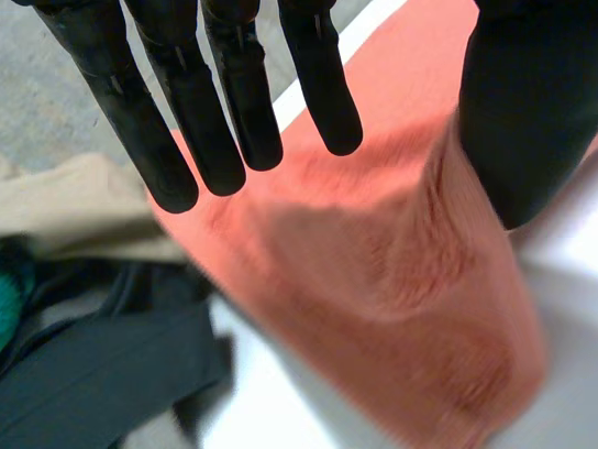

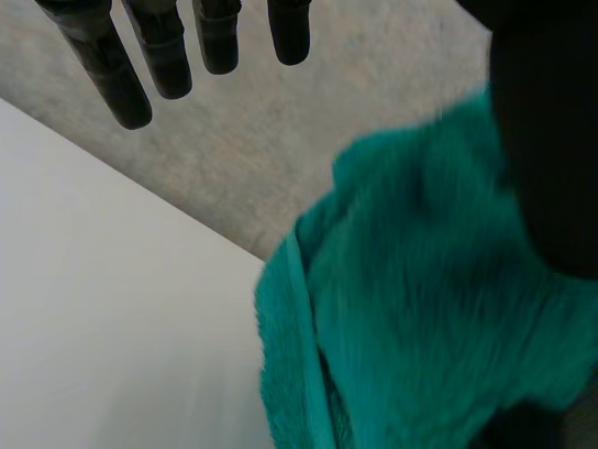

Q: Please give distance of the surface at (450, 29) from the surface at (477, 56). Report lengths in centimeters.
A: 4.8cm.
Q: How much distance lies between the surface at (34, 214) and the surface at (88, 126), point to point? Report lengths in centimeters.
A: 16.1cm.
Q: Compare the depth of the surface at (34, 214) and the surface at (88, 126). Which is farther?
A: The surface at (88, 126).
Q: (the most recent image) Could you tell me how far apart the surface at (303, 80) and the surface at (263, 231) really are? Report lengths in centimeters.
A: 19.1cm.
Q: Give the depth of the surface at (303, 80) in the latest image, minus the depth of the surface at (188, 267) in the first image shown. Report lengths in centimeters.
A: 24.5cm.
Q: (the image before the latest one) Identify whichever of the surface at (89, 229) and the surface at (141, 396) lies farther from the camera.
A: The surface at (89, 229).
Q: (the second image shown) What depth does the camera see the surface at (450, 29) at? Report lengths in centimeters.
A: 50.4cm.
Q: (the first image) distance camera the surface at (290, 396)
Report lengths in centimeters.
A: 17.4cm.
